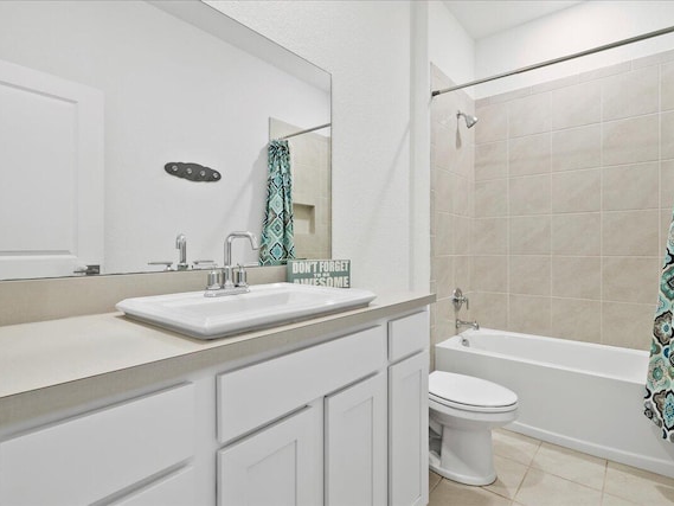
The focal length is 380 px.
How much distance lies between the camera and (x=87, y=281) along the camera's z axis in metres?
1.05

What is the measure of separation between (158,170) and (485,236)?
94.9 inches

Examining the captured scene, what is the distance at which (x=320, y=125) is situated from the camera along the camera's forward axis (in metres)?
1.70

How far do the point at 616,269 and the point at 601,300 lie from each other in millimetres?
219

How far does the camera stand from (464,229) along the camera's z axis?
2.82m

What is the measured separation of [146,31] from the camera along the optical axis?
1177 mm

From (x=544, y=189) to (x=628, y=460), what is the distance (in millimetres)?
1679

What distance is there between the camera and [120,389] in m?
0.60

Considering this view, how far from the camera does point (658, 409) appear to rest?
1.70m

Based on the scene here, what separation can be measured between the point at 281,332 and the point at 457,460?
56.2 inches

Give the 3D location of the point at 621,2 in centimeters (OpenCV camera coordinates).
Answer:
(181, -159, 236)

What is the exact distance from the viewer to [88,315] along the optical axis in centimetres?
103

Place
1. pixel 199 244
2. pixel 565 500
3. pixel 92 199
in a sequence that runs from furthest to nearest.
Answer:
1. pixel 565 500
2. pixel 199 244
3. pixel 92 199

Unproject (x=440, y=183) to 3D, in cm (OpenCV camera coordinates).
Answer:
(68, -46, 248)

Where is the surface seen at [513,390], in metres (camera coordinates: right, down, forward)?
(1.03, 0.80, 2.19)

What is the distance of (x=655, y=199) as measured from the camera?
2237 mm

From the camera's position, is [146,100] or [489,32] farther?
[489,32]

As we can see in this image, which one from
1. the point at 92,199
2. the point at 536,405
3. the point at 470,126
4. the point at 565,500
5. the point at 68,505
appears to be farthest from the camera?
the point at 470,126

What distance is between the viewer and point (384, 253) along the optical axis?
208 cm

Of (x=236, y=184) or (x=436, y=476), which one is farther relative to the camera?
(x=436, y=476)

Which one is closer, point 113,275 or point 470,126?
point 113,275

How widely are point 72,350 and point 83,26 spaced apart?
0.87 m

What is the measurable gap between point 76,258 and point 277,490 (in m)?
0.77
